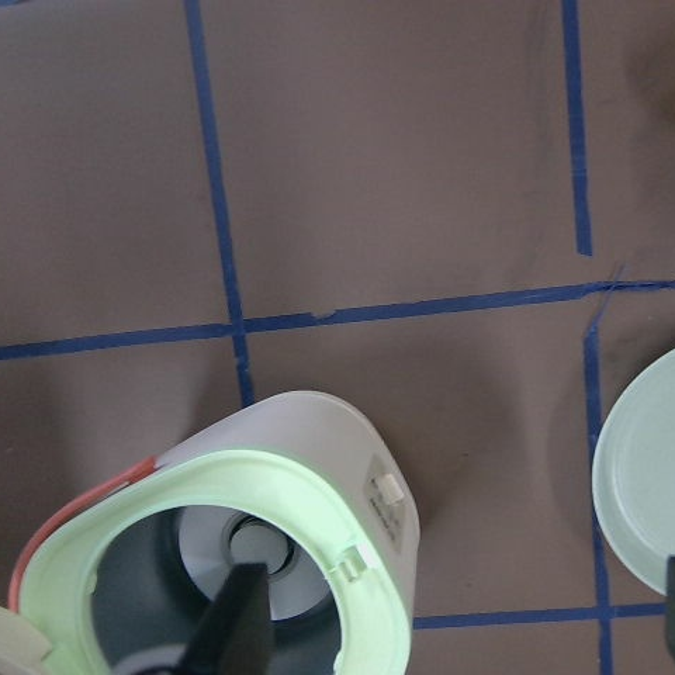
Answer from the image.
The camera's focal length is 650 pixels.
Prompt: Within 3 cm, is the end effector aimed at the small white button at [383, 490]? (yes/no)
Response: no

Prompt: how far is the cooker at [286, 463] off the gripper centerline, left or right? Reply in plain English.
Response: It's 7.2 cm to the left.

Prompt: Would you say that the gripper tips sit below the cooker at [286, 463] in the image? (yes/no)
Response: Yes.

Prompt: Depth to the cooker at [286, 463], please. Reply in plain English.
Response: It's roughly 30.1 cm from the lens.

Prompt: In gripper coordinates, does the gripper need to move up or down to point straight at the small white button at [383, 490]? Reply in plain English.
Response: Shift down.

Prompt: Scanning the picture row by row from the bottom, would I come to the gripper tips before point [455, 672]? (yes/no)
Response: No.

